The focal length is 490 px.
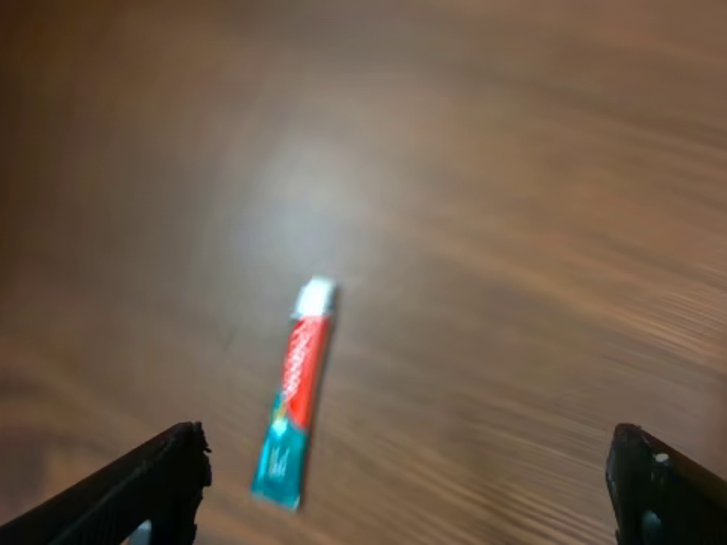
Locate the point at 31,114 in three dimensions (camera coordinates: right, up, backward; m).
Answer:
(-0.242, 0.116, -0.382)

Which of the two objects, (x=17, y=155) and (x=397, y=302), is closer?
(x=397, y=302)

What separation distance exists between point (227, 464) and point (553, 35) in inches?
14.43

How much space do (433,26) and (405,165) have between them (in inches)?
4.11

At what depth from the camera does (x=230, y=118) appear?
1.178 feet

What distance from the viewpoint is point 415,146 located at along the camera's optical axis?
337mm

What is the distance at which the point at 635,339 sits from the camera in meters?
0.301

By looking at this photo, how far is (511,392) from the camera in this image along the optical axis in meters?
0.309

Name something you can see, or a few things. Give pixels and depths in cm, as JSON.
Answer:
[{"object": "tube", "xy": [296, 397], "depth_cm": 32.7}]

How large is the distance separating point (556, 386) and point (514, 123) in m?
0.179

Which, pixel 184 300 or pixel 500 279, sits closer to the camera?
pixel 500 279

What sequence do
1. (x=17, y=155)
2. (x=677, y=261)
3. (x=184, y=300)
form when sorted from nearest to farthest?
1. (x=677, y=261)
2. (x=184, y=300)
3. (x=17, y=155)

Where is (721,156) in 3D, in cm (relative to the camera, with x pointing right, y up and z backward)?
(24.0, 7.8, -30.6)

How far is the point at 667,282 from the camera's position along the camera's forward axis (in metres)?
0.302

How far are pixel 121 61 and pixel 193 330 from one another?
20.7 cm

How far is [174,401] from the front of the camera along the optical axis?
0.340 meters

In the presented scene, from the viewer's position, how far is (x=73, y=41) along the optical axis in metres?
0.384

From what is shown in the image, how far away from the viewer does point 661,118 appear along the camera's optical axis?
1.034ft
